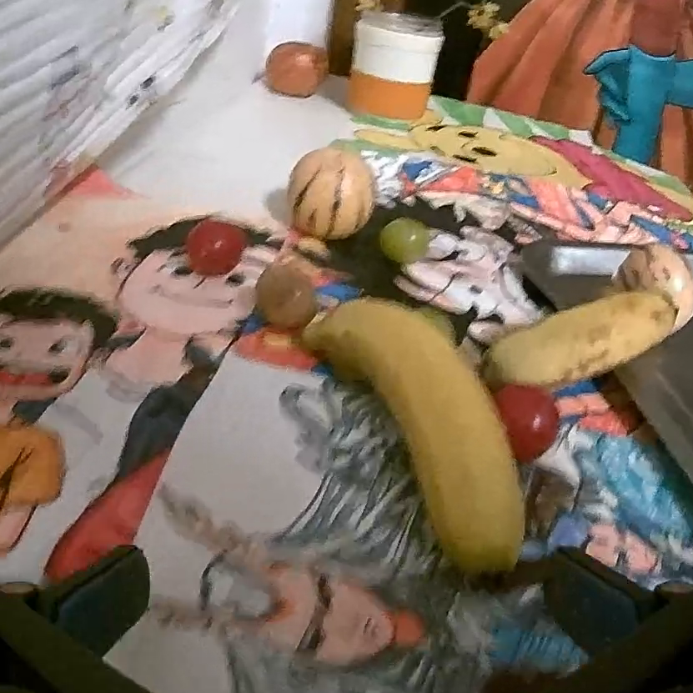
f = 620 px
<question>If a robot mixed up left and right and fetched what it thought was the left one of the striped tan ball fruit at (328, 183) and the red tomato at (528, 412) in this image, which would it bring, the striped tan ball fruit at (328, 183) or the red tomato at (528, 412)?
(A) the red tomato (B) the striped tan ball fruit</question>
<answer>(A)</answer>
<question>Pulled directly away from the camera, would the red tomato at (528, 412) lead the way ahead of the striped tan ball fruit at (328, 183)?
(A) yes (B) no</question>
<answer>(B)</answer>
<question>A vertical partition drawn in the image halfway between the striped tan ball fruit at (328, 183) and the red tomato at (528, 412) splits the picture in two. Which part holds the red tomato at (528, 412): left or right?
(A) left (B) right</question>
<answer>(B)</answer>
<question>Suppose the lens is sharp at the distance of the red tomato at (528, 412). Is the striped tan ball fruit at (328, 183) blurry from being in front of the focus or behind the focus?
(A) behind the focus (B) in front of the focus</question>
<answer>(A)</answer>
<question>If a horizontal line swept up the image from its bottom edge, which would it touch first, the red tomato at (528, 412) or the green grape at (403, 238)?
(A) the red tomato (B) the green grape</question>
<answer>(A)</answer>
